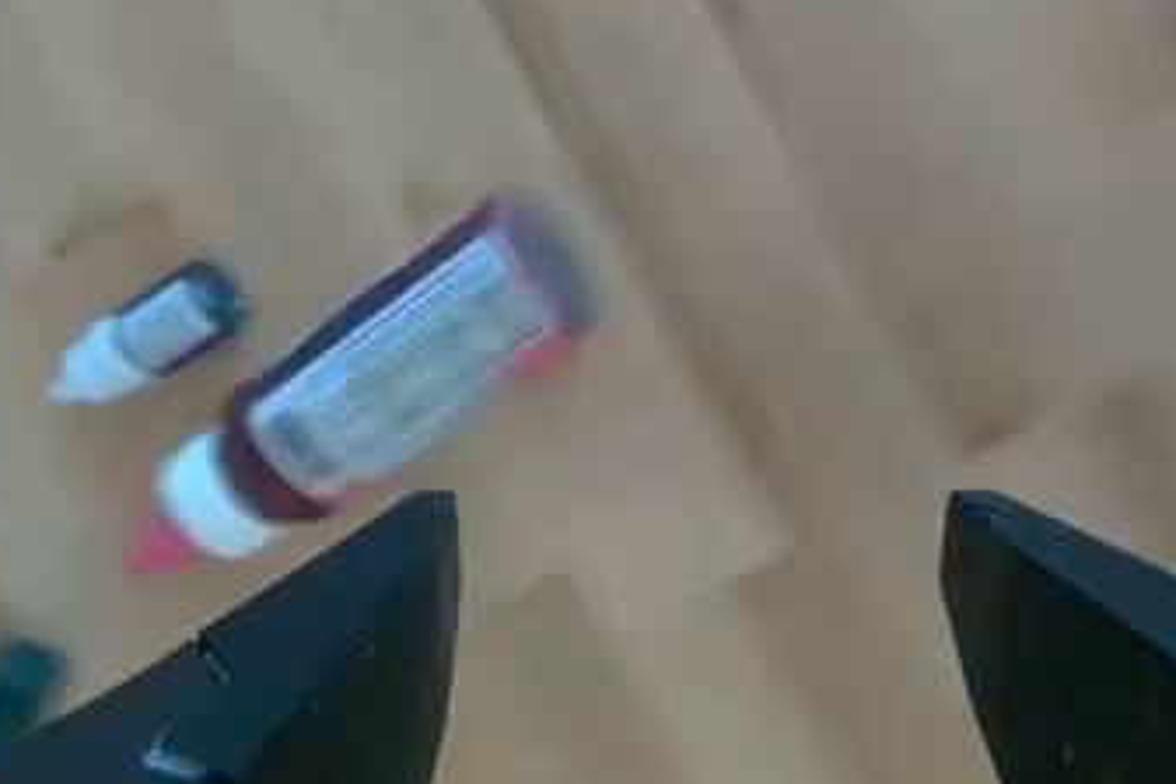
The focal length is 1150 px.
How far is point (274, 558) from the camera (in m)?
0.271
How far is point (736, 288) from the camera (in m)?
0.249
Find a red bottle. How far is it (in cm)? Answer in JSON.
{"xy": [467, 323], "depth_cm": 22.4}
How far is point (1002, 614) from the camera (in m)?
0.093
